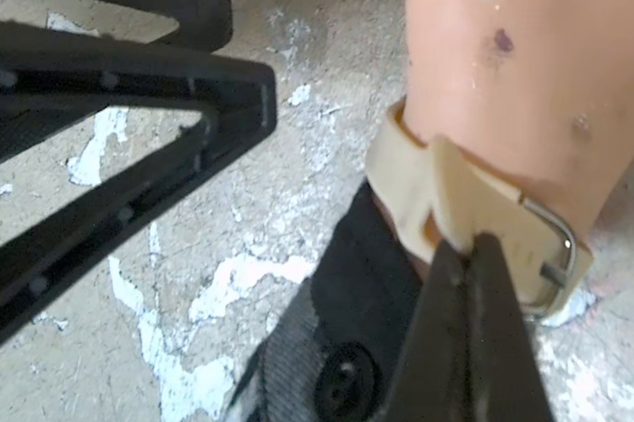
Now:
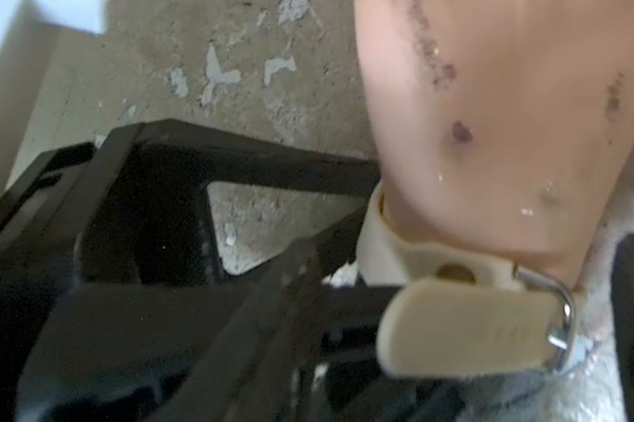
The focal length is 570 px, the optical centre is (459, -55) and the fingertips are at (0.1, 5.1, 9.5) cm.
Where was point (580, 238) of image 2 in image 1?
[602, 182]
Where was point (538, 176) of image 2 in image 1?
[574, 105]
